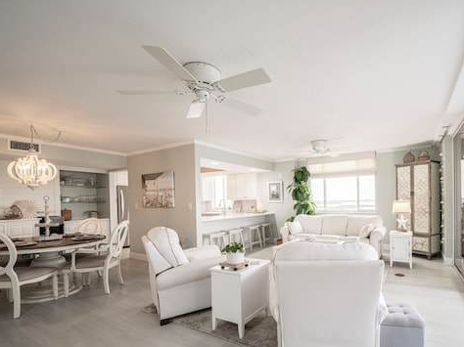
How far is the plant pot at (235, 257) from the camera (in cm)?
274.4
